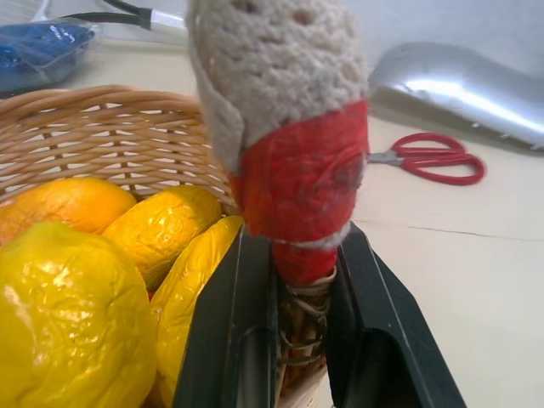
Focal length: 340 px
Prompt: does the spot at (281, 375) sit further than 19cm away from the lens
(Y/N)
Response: N

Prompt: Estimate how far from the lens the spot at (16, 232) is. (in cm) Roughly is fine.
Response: 17cm

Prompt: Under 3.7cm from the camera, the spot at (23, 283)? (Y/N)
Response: N

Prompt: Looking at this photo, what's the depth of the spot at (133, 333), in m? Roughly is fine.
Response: 0.10m

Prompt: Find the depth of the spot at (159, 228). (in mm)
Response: 182mm

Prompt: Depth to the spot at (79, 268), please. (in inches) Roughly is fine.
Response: 4in

